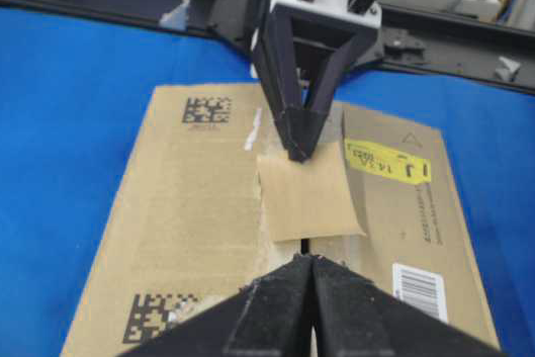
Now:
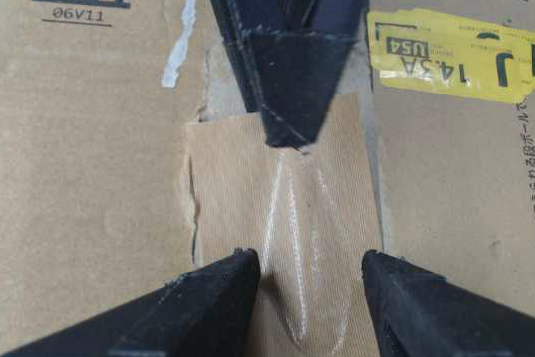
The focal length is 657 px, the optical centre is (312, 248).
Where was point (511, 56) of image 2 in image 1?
[413, 166]
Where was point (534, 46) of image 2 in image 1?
[424, 164]
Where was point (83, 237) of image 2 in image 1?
[209, 201]
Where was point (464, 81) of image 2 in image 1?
[390, 172]
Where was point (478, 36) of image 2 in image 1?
[397, 156]
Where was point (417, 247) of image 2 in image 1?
[364, 226]
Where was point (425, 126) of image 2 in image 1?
[369, 185]
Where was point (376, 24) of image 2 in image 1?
[348, 144]
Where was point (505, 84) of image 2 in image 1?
[410, 176]
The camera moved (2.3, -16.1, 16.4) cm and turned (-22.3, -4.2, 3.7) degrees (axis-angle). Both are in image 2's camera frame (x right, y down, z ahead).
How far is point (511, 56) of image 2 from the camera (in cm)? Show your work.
Match in image 1: (413, 166)
Lens distortion: small
With the camera's turn undone = (413, 166) rotated by (22.3, 4.2, -3.7) degrees = (466, -136)
Disparity in y = -136 - 56 = -192 px
Pixels from centre = -136 - 248 = -384 px
Depth = (focal length × move down - pixels from centre × move ahead) / disparity = (657 × (-16.1) - (-384) × 16.4) / (-192) = (-10577.7 - (-6297.6)) / (-192) = -4280.1 / (-192) = 22.3 cm
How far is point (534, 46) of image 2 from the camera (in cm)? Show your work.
Match in image 1: (424, 164)
Lens distortion: small
With the camera's turn undone = (424, 164) rotated by (22.3, 4.2, -3.7) degrees = (479, -140)
Disparity in y = -140 - 46 = -186 px
Pixels from centre = -140 - 248 = -388 px
Depth = (focal length × move down - pixels from centre × move ahead) / disparity = (657 × (-16.1) - (-388) × 16.4) / (-186) = (-10577.7 - (-6363.2)) / (-186) = -4214.5 / (-186) = 22.7 cm
